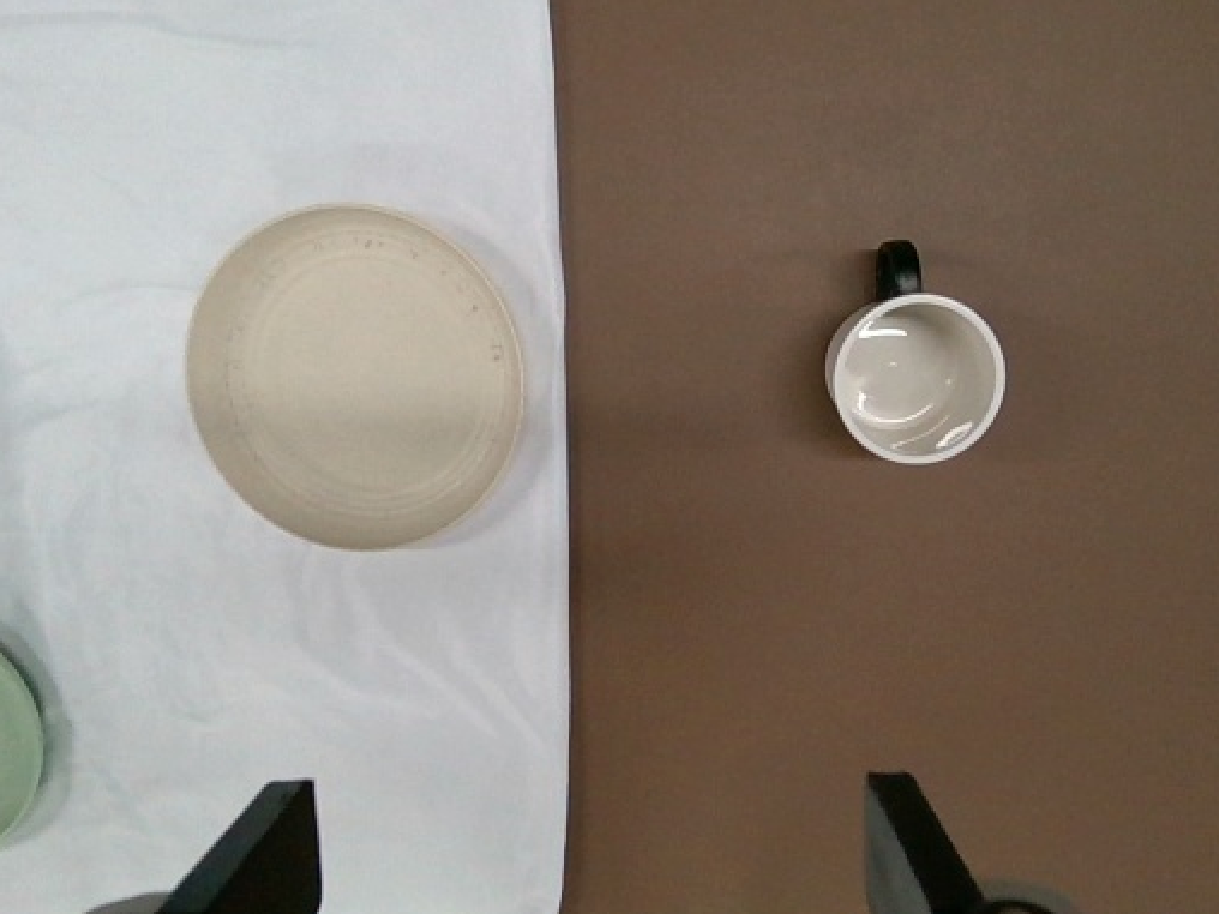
Where in 3D space is the cup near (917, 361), relative to the camera? Use the camera axes x right, y down, z forward and give the answer in cm.
(16.9, -6.0, 59.5)
